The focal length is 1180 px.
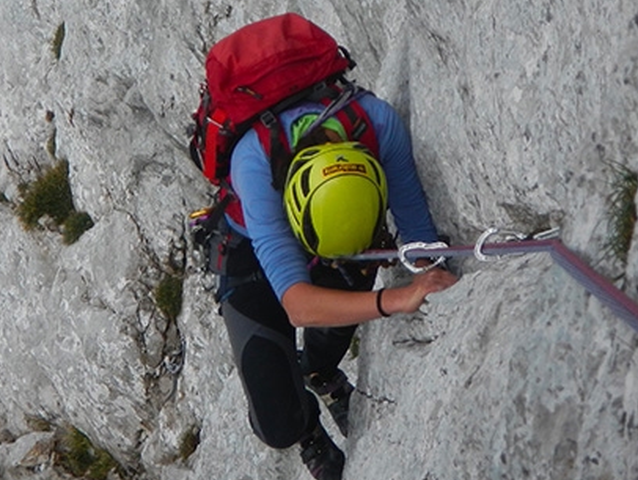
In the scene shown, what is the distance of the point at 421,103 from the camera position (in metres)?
9.21

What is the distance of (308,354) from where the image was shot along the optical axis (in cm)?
1032

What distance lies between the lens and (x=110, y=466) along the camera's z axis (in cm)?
1853

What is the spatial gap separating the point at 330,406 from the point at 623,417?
14.6 ft

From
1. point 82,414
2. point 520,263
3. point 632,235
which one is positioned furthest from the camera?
point 82,414

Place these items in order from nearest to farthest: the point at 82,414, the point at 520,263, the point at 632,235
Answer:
the point at 632,235, the point at 520,263, the point at 82,414

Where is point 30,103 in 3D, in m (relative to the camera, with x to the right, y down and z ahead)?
(-4.64, -2.20, 18.66)

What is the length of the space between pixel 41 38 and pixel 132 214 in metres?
3.36

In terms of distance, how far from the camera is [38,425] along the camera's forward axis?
20.0 meters

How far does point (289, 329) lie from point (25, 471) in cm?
1040

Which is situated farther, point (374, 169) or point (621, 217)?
point (374, 169)

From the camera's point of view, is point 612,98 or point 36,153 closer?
point 612,98

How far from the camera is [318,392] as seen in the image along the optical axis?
34.4ft

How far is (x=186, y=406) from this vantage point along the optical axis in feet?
55.3

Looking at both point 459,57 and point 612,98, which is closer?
point 612,98

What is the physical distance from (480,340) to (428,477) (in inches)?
39.3

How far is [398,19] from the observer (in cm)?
1047

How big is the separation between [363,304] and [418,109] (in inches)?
78.9

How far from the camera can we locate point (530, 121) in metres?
7.71

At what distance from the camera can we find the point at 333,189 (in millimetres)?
8021

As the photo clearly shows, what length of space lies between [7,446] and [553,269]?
14.7 m

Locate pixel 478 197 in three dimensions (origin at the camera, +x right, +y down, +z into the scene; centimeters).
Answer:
(112, -30, 849)

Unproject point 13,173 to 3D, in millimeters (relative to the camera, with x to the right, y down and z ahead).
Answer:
(-5172, -1117, 19627)
